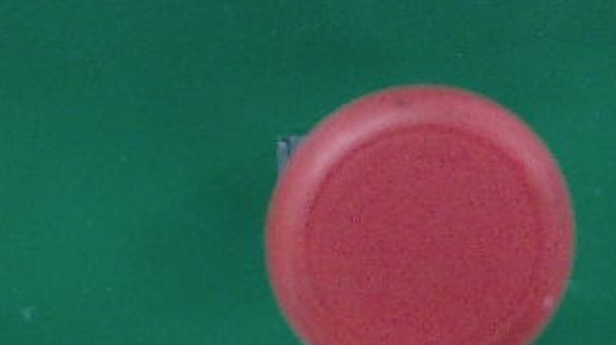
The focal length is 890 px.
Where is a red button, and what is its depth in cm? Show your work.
Location: (421, 219)
Edge pixels: (267, 238), (572, 238)
Apparent size = 572 - 267 = 305 px
Actual size ≈ 5.4 cm
Distance = focal length * actual size / apparent size = 890 * 5.4 / 305 = 15.8 cm
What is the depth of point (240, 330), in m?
0.187
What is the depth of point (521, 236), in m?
0.152
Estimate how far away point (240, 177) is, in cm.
18.2
